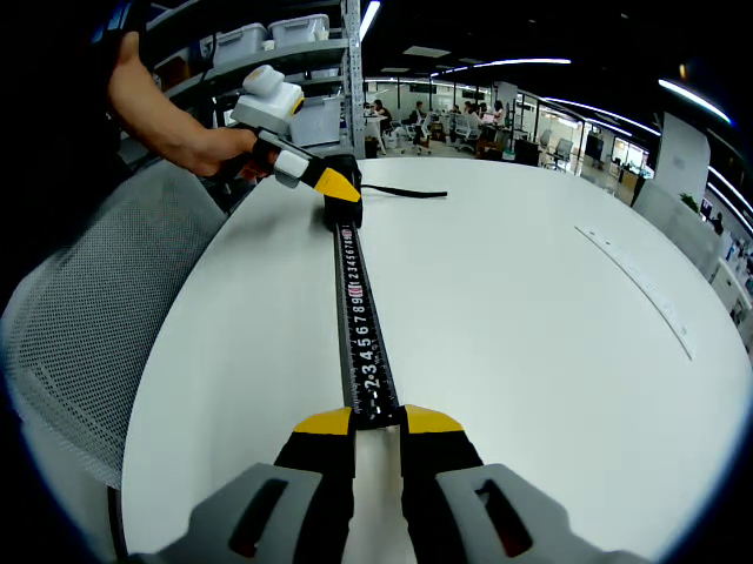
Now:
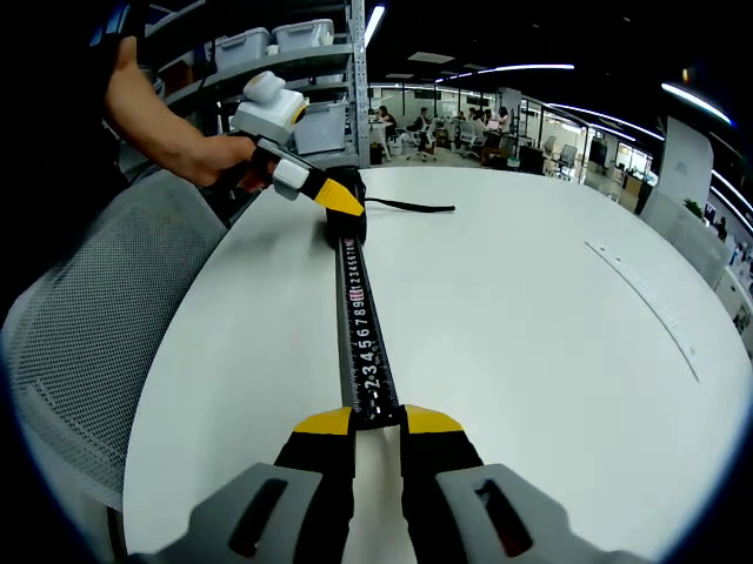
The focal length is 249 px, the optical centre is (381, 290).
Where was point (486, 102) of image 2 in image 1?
[481, 96]
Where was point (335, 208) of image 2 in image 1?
[333, 195]
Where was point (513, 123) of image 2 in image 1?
[508, 117]
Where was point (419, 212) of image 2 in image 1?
[414, 197]
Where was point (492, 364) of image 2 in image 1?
[488, 337]
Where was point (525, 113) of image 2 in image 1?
[520, 107]
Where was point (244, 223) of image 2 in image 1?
[244, 209]
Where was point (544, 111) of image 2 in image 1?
[540, 105]
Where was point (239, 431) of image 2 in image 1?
[241, 406]
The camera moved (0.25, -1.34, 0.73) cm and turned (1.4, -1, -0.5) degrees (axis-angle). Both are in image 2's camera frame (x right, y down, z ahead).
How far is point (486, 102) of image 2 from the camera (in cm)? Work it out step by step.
Same point in image 1: (481, 96)
Lens distortion: too large to triangulate
Depth by eye ≈ 443.3 cm
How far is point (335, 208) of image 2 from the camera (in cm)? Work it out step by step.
Same point in image 1: (333, 195)
Lens distortion: small
Without the rotation = (333, 195) rotated by (-1.4, 1, 0.5) degrees = (339, 202)
Disparity in y = 202 − 208 = -6 px, too small to triangulate
Depth by eye ≈ 25.3 cm
